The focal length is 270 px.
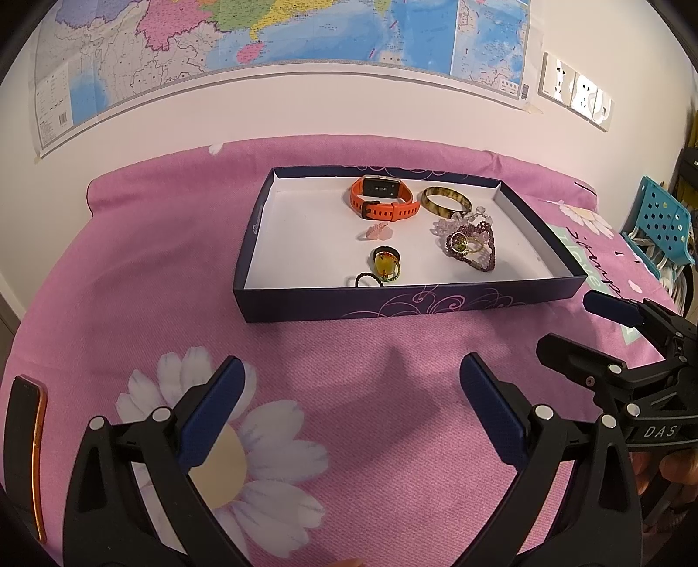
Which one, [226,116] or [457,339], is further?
[226,116]

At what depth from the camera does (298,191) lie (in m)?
0.288

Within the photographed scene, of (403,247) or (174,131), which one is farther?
(174,131)

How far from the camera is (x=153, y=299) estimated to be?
17.2 cm

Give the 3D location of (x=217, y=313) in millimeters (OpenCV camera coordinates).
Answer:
(-93, 23, 170)

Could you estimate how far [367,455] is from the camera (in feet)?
0.378

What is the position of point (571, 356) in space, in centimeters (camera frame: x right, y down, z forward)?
(10.8, 3.7, 9.4)

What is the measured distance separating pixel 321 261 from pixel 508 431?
0.578 ft

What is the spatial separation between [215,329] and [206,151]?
283mm

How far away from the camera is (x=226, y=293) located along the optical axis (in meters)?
0.184

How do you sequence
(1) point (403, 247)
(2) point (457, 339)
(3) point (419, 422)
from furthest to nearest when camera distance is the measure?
(1) point (403, 247)
(2) point (457, 339)
(3) point (419, 422)

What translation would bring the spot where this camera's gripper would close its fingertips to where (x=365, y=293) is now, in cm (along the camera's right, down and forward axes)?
(0.9, -2.8, 2.7)

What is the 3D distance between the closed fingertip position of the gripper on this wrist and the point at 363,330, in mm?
41

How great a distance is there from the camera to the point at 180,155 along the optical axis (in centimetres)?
30.2

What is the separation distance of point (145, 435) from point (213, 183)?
357mm

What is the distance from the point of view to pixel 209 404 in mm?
73

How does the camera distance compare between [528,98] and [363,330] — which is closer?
[363,330]

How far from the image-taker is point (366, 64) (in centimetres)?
27.0

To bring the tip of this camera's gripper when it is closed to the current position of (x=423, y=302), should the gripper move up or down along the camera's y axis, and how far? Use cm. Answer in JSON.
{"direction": "up", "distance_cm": 2.1}

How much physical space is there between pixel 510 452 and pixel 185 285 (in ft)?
0.744

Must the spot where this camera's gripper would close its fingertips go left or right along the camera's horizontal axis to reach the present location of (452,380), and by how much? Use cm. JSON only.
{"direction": "right", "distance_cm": 6.2}

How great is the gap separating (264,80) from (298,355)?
342 mm

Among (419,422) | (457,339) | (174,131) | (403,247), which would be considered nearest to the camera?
(419,422)

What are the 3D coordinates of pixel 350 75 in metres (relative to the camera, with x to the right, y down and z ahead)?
(-0.001, -0.274, 0.281)

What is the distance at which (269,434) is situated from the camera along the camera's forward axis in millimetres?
119

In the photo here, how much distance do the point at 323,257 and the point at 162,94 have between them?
0.352m

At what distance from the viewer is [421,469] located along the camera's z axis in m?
0.110
